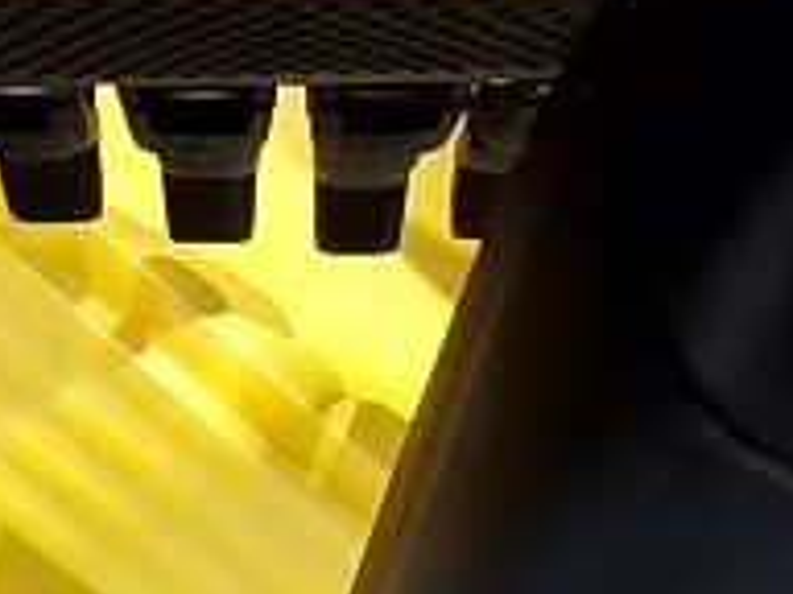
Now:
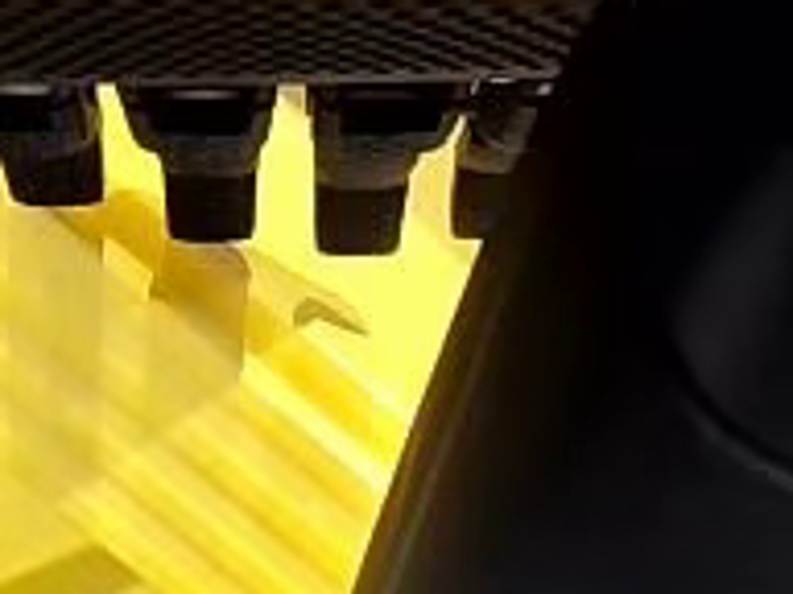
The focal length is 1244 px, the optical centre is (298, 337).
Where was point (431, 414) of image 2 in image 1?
on the gripper
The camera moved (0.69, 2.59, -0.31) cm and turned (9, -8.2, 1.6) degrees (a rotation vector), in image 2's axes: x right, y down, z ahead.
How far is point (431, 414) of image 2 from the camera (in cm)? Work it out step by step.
Same point in image 1: it moves with the camera, so can't triangulate
Estimated depth ≈ 7.6 cm
